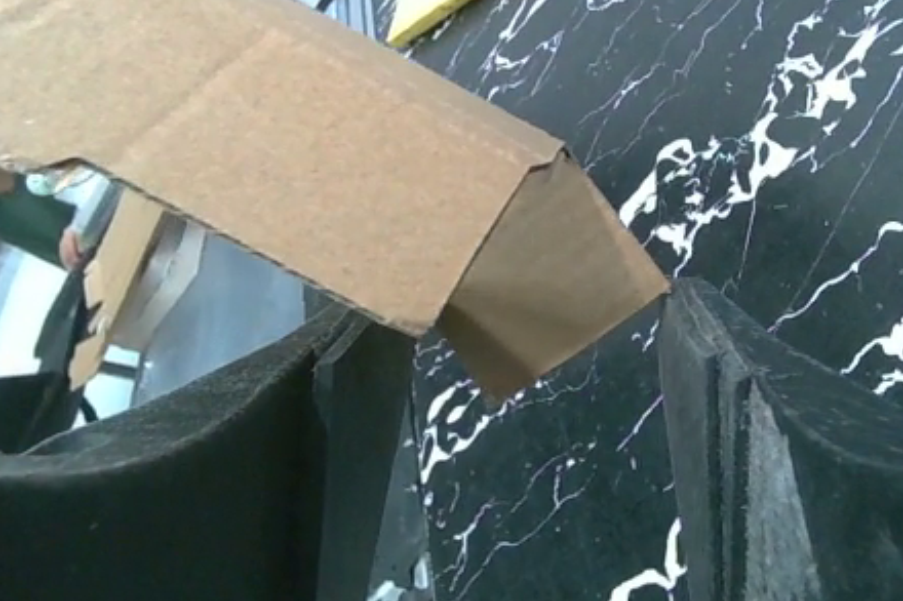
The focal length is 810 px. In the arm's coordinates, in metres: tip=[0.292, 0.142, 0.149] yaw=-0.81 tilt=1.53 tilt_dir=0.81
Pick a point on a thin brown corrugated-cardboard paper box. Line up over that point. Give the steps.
Thin brown corrugated-cardboard paper box: at (83, 35)
Going straight down, the gripper lands at: (897, 453)
Offset right in the image ≈ 0.000 m
Offset up in the image ≈ 0.010 m
Image right, in the arm's axes = (cos(yaw), sin(yaw)) = (cos(-0.81), sin(-0.81)) = (0.689, -0.724)
Image up, in the arm's axes = (-sin(yaw), cos(yaw)) = (0.724, 0.689)
Move = offset right × image right + offset up × image up = 0.000 × (0.689, -0.724) + 0.010 × (0.724, 0.689) = (0.007, 0.007) m
Target = tip + move = (0.292, 0.142) + (0.007, 0.007) = (0.299, 0.149) m
Length of the move = √(0.007² + 0.007²) = 0.010 m
Lined up already (within 0.02 m)? 0.010 < 0.02, so yes
